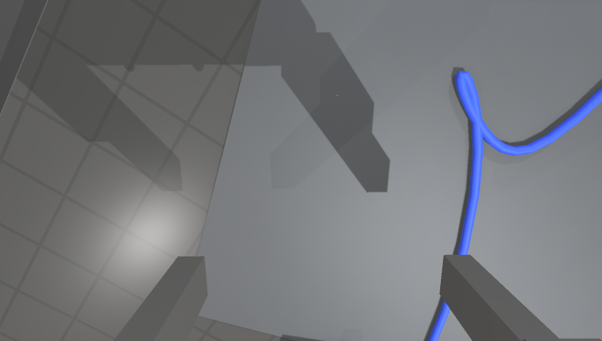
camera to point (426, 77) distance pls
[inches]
6.9in
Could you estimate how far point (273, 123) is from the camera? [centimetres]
18.3cm
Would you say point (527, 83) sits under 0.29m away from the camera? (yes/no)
yes
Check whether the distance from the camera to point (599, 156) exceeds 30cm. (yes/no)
no
